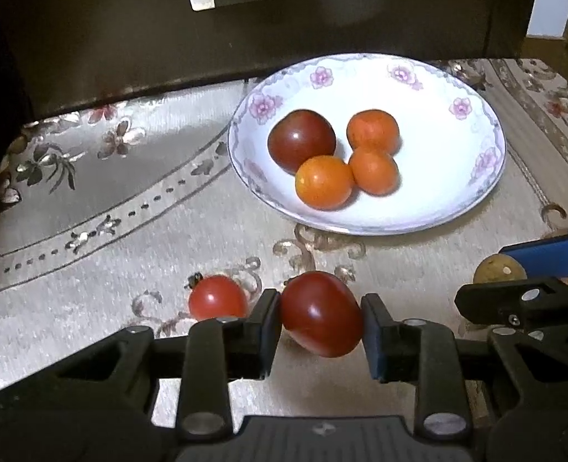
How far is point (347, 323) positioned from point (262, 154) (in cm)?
15.9

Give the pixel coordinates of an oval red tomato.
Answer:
(320, 314)

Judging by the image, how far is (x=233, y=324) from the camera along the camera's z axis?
112mm

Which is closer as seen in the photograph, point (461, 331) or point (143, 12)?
point (461, 331)

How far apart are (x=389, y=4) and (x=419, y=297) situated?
0.248 meters

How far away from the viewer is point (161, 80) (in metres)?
0.340

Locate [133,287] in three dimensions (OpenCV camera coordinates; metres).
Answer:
(-0.090, 0.034, 0.233)

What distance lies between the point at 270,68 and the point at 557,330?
315 millimetres

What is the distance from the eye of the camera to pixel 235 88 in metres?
0.340

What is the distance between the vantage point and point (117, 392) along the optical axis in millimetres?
68

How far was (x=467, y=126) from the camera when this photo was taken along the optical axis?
0.266 meters

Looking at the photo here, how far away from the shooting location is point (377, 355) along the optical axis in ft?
0.355

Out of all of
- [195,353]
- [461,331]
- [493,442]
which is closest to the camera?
[493,442]

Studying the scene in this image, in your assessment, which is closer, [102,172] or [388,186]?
[388,186]

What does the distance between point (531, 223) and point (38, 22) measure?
1.351 feet

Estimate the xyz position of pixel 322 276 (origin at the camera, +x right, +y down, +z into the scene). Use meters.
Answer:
(0.014, 0.016, 0.149)

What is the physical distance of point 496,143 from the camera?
0.768ft

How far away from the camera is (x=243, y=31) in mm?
315
